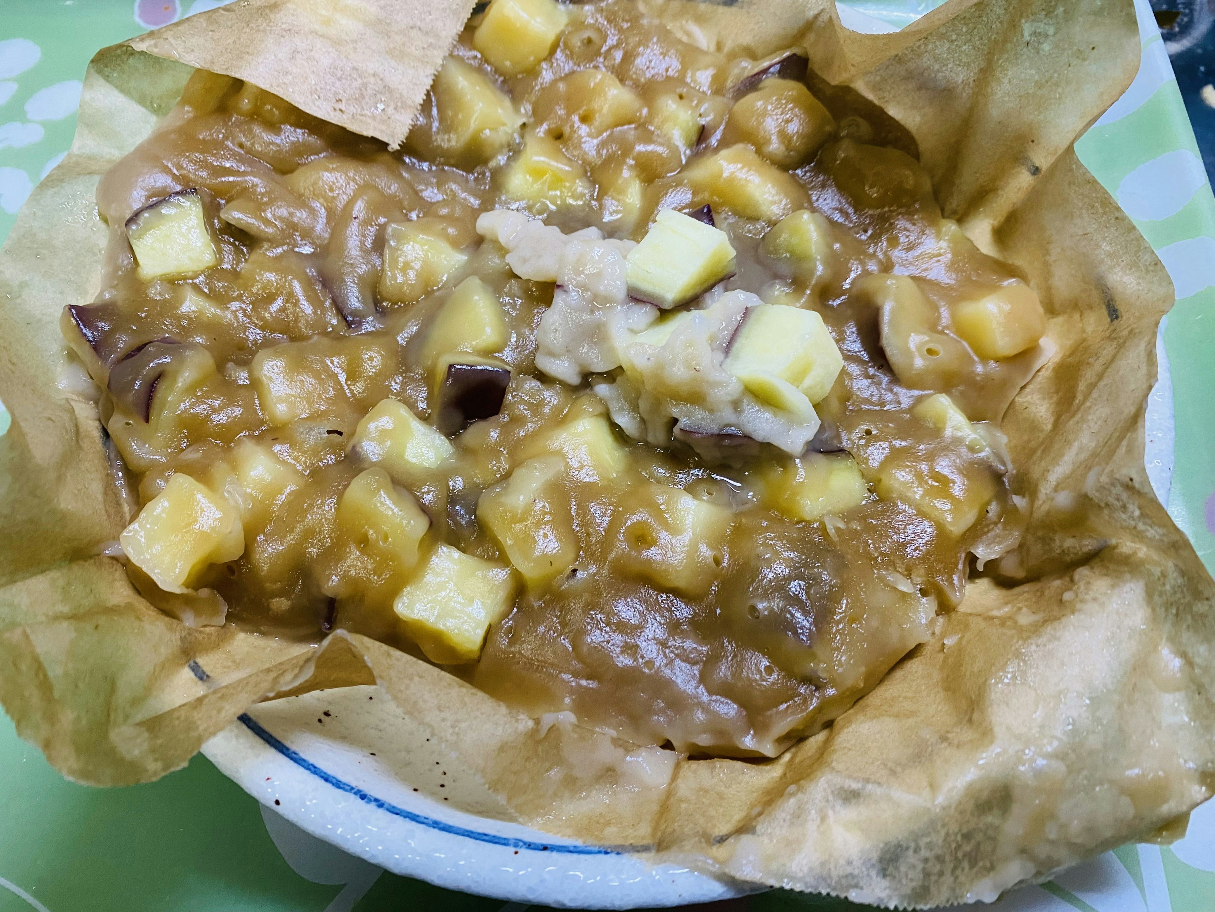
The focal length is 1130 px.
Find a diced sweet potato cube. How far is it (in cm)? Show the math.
Position in the image: (532, 519)
Opposite edges: (521, 463), (545, 584)
Apparent size = sqrt((545 - 521)**2 + (584 - 463)**2) = 123 px
Actual size ~ 1.8 cm
Distance from the camera = focal length * actual size / apparent size = 1130 * 1.8 / 123 = 16.5 cm
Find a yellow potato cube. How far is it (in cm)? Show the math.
Position in the image: (321, 376)
Opposite edges: (253, 388), (395, 363)
Apparent size = sqrt((395 - 253)**2 + (388 - 363)**2) = 144 px
Actual size ~ 2.3 cm
Distance from the camera = focal length * actual size / apparent size = 1130 * 2.3 / 144 = 18.0 cm
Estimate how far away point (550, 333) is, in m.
0.18
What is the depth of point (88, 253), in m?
0.19
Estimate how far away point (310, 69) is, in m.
0.20
